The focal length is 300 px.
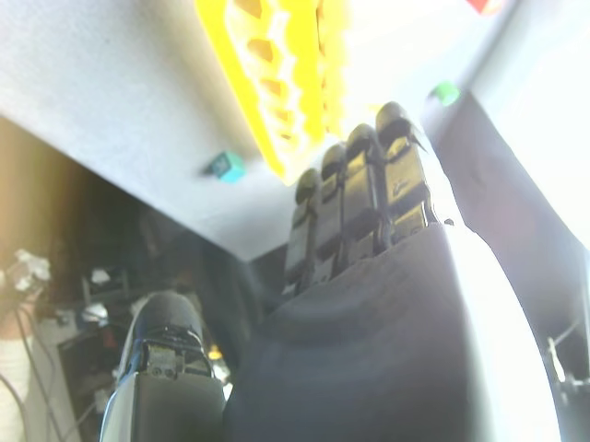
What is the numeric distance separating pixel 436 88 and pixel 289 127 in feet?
0.846

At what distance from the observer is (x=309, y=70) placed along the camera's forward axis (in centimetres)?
23.4

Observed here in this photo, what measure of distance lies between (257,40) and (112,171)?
0.206 metres

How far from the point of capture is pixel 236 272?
2.279 ft

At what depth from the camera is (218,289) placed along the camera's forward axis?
29.32 inches

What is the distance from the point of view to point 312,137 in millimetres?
308

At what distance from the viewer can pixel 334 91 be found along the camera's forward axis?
0.261 m

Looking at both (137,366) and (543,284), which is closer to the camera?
(137,366)

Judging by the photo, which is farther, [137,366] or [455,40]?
[455,40]

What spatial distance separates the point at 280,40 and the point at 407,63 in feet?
0.662

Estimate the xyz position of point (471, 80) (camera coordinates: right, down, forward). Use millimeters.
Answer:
(243, -242, 472)

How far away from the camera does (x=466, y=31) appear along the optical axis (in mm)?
347

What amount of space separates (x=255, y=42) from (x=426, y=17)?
0.194 m

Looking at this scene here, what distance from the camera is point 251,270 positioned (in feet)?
2.218

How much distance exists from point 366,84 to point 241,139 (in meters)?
0.148

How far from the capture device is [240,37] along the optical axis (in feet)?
0.610

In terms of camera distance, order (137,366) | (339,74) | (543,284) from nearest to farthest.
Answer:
1. (137,366)
2. (339,74)
3. (543,284)

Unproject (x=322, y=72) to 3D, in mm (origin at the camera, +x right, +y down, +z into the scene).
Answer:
(5, -132, 246)

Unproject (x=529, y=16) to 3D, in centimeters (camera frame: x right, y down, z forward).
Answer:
(27.1, -27.8, 37.4)

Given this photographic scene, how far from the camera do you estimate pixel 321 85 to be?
253mm

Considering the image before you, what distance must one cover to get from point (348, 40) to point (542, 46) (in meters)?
0.345

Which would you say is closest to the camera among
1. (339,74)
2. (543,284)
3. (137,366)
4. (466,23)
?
(137,366)

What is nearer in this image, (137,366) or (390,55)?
(137,366)
